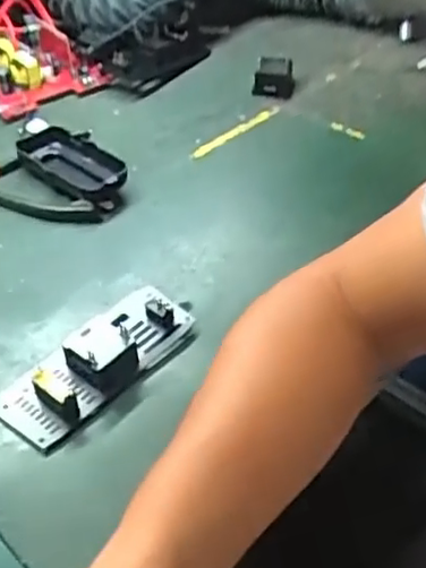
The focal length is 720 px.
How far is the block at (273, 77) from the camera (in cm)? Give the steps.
Edges: (253, 79), (294, 79)
Physical size ≈ 4.2 cm
Size in pixels = 294 - 253 = 41 px
Distance = focal length * physical size / size in pixels = 720 * 4.2 / 41 = 73.8 cm
